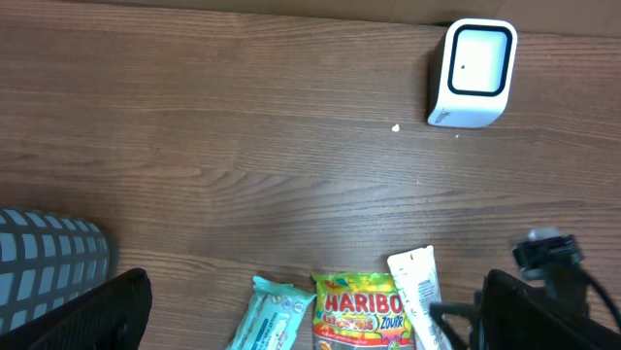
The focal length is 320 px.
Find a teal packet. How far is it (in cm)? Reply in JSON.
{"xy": [266, 332], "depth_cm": 38.9}
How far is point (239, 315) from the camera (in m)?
0.427
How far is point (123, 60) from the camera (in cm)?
49.0
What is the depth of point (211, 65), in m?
0.486
